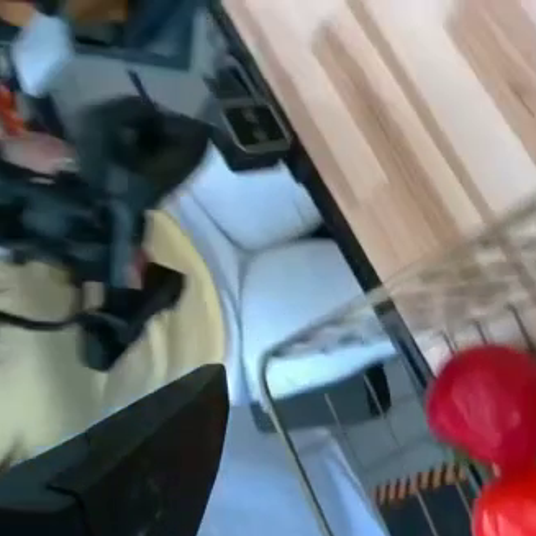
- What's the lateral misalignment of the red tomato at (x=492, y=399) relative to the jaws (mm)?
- 62 mm right
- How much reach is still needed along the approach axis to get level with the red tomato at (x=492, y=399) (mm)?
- Roughly 132 mm
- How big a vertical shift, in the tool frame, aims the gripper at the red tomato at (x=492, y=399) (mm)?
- 83 mm down
